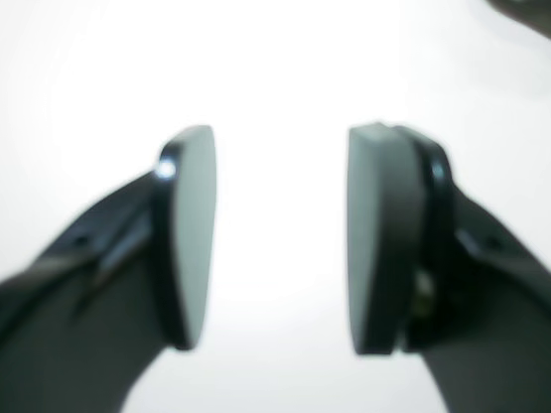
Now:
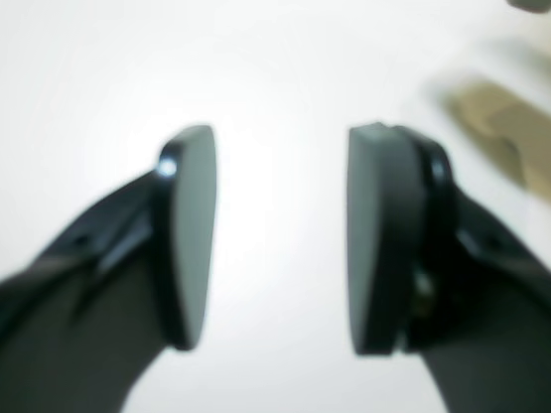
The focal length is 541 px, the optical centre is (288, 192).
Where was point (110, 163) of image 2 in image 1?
[162, 95]
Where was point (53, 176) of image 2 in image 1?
[108, 110]
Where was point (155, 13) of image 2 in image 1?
out of view
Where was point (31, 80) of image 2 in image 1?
[77, 24]
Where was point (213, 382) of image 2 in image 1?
[280, 287]
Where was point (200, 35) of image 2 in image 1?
out of view
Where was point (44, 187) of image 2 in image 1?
[101, 121]
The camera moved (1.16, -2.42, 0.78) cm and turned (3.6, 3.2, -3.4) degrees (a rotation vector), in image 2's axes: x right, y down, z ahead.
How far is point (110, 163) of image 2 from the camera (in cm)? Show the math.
Same point in image 1: (162, 95)
Lens distortion: small
With the camera's turn undone = (162, 95) rotated by (-3.6, -3.2, 3.4) degrees = (136, 120)
Parallax in y = 120 - 163 = -43 px
Pixels from centre = 120 - 192 = -72 px
Depth = (focal length * move down - pixels from centre * move ahead) / parallax = (541 * (-2.42) - (-72) * 0.78) / (-43) = (-1309.22 - (-56.16)) / (-43) = -1253.06 / (-43) = 29.1 cm
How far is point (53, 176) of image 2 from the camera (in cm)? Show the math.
Same point in image 1: (108, 110)
Lens distortion: small
With the camera's turn undone = (108, 110) rotated by (-3.6, -3.2, 3.4) degrees = (80, 132)
Parallax in y = 132 - 176 = -44 px
Pixels from centre = 132 - 192 = -60 px
Depth = (focal length * move down - pixels from centre * move ahead) / parallax = (541 * (-2.42) - (-60) * 0.78) / (-44) = (-1309.22 - (-46.8)) / (-44) = -1262.42 / (-44) = 28.7 cm
